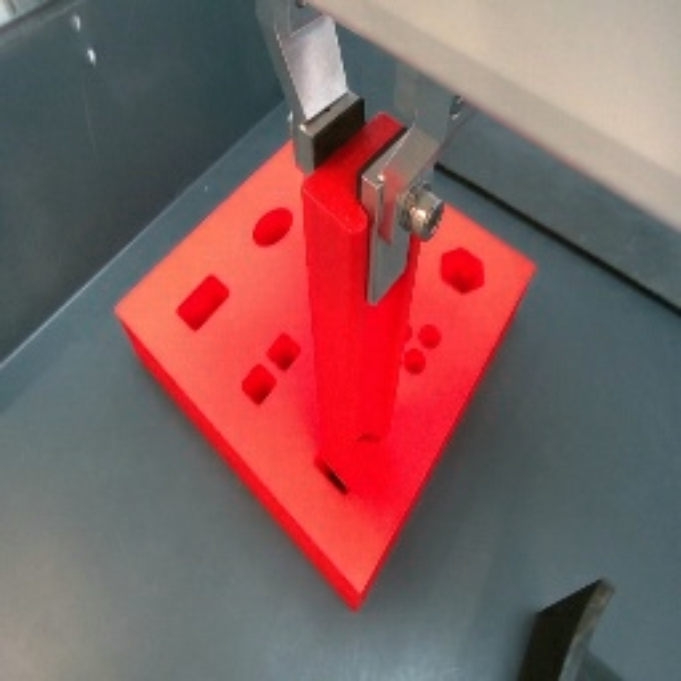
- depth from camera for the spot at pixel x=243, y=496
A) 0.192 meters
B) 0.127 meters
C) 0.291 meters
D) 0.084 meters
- C)
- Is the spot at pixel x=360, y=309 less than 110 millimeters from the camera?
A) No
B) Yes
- A)
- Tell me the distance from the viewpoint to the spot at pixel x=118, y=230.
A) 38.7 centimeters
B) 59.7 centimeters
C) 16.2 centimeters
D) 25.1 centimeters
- A)
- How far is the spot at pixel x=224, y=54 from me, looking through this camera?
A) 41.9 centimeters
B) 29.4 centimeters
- A)
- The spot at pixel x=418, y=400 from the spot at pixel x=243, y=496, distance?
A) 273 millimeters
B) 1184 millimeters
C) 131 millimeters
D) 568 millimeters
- C)
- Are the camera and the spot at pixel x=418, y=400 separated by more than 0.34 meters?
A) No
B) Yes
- A)
